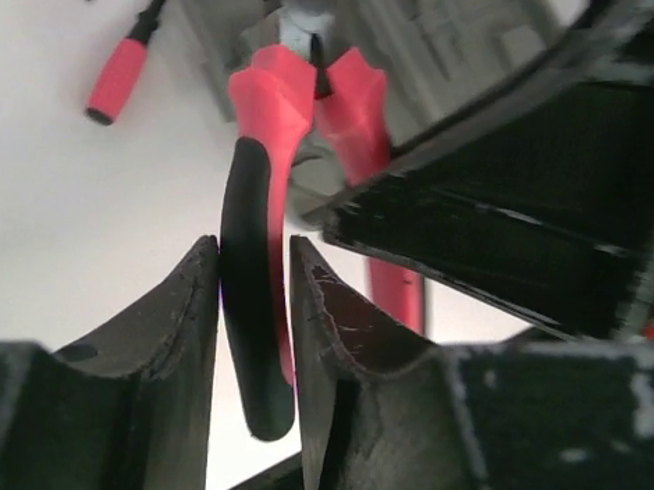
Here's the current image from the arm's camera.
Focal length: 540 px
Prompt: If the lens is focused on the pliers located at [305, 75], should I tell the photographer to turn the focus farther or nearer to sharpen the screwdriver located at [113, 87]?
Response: Farther

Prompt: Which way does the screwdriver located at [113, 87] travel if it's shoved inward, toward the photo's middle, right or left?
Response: Right

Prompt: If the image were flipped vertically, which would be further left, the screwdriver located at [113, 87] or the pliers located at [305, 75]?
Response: The screwdriver

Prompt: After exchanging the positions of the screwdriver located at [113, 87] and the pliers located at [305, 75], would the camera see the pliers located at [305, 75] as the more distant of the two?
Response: Yes

